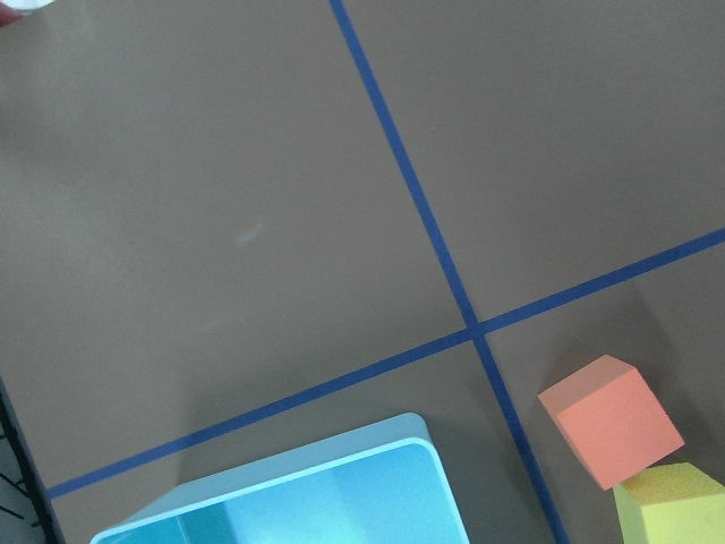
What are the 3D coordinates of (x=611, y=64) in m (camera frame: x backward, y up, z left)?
(-0.421, 0.158, -0.152)

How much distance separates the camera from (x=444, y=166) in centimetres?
43.0

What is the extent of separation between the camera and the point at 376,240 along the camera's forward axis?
0.434 metres

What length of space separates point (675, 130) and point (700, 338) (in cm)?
15.7

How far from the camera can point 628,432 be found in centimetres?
35.5

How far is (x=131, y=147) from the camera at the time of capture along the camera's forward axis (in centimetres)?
45.1

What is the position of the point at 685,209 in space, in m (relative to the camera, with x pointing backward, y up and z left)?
(-0.416, 0.047, -0.207)

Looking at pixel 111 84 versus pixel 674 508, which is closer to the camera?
pixel 674 508

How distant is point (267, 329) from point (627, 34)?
0.359 meters

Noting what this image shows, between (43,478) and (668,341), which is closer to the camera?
(668,341)

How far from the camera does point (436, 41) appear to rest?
432mm

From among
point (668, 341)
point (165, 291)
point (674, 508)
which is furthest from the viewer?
point (165, 291)

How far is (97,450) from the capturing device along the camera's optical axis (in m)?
0.450

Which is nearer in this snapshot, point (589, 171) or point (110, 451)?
point (589, 171)

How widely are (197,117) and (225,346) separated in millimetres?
186

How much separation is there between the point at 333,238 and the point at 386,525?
226 millimetres

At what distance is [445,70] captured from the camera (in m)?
0.431

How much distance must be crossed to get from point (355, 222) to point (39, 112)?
28.3cm

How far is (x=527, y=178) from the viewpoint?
0.425 m

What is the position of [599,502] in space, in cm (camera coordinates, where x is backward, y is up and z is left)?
(-41.8, -17.5, -14.3)

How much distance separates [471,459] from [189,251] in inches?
10.92

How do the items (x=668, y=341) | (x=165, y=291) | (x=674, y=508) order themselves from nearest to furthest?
1. (x=674, y=508)
2. (x=668, y=341)
3. (x=165, y=291)

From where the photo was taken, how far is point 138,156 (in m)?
0.450
